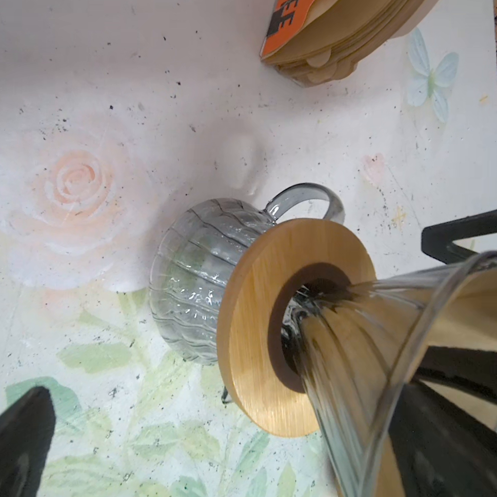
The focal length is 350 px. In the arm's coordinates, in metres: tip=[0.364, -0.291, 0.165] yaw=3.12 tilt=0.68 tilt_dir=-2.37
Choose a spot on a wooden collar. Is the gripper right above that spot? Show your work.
Wooden collar: pixel (250, 340)
Going straight down, the gripper lands at: (104, 294)
Offset right in the picture ~ 0.040 m
Offset up in the picture ~ -0.002 m
Picture right, in the arm's axes = (cos(yaw), sin(yaw)) = (cos(3.12), sin(3.12)) = (-1.000, 0.022)
Picture up, in the arm's axes = (-sin(yaw), cos(yaw)) = (-0.022, -1.000)
Move = offset right * picture right + offset up * picture up = 0.040 * (-1.000, 0.022) + (-0.002) * (-0.022, -1.000) = (-0.040, 0.003) m
Goal = tip + move = (0.364, -0.291) + (-0.040, 0.003) = (0.324, -0.288) m
Length of the move = sqrt((-0.040)**2 + 0.003**2) = 0.040 m
Lined up (within 0.02 m)? 0.040 >= 0.02, so no
